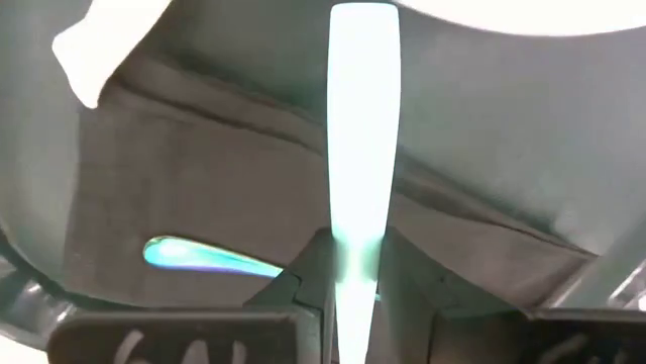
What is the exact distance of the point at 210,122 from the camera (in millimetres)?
121

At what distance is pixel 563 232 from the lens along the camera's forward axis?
0.16 m

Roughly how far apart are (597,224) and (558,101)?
0.238ft

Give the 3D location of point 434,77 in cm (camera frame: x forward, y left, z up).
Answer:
(12.5, -4.2, 4.1)

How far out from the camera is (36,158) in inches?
5.04

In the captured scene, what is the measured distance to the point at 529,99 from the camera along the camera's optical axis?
13.1cm

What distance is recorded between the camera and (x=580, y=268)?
172 mm

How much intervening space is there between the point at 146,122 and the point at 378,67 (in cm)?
8.8

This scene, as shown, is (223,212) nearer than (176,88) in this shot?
No

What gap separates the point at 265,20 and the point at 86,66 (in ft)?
0.21

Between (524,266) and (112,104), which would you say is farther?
(524,266)

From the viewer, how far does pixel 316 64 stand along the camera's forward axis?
0.12m

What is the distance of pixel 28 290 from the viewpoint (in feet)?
0.49

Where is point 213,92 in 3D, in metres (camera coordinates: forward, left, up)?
(0.118, 0.040, 0.033)

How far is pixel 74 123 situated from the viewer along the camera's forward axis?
123mm

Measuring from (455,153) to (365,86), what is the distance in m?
0.07

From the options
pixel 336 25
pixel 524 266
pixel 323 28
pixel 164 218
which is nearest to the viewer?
pixel 336 25

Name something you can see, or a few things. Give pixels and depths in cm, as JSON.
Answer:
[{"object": "black napkin", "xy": [202, 171], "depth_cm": 12.9}]
